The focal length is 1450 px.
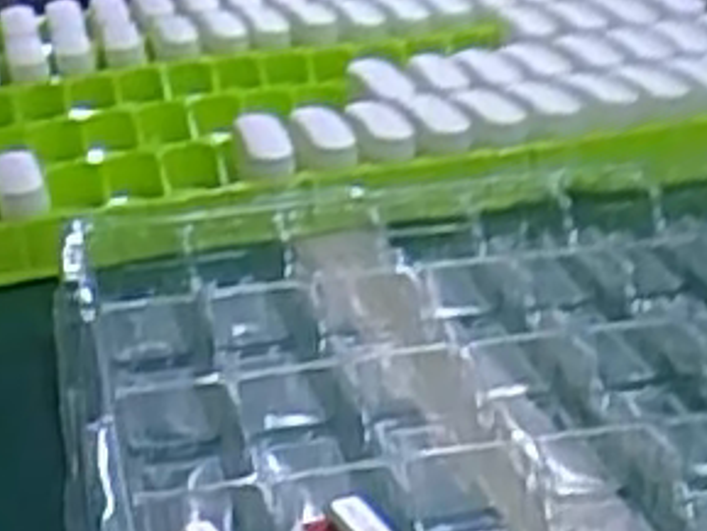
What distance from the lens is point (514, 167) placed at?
26.75 inches

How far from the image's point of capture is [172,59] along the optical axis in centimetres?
83.4

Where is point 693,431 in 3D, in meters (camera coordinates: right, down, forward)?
(0.113, 0.056, 0.494)

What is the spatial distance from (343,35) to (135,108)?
13.9 centimetres

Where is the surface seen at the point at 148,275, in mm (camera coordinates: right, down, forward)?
(-92, 4, 644)

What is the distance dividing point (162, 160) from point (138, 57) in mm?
164

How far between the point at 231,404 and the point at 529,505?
0.373ft

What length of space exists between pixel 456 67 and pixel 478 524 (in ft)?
1.155

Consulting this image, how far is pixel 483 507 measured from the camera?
47.6 centimetres

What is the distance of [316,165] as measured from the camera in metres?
0.679

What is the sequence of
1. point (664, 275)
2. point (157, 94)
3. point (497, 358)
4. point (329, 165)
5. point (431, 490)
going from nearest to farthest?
point (431, 490) < point (497, 358) < point (664, 275) < point (329, 165) < point (157, 94)

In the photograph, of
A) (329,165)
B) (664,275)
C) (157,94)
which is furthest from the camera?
(157,94)

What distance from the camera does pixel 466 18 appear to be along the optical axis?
857mm

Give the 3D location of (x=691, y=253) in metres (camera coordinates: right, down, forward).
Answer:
(0.138, -0.005, 0.608)

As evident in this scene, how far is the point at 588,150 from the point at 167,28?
29.1 cm

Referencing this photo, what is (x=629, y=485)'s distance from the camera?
1.581ft

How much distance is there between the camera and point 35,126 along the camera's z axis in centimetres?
75.1

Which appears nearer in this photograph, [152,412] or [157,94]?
[152,412]

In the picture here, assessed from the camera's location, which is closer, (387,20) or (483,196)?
(483,196)

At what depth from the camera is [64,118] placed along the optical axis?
764mm

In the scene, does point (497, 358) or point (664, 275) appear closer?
point (497, 358)

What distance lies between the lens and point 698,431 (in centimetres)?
49.4

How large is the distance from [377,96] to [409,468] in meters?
0.307
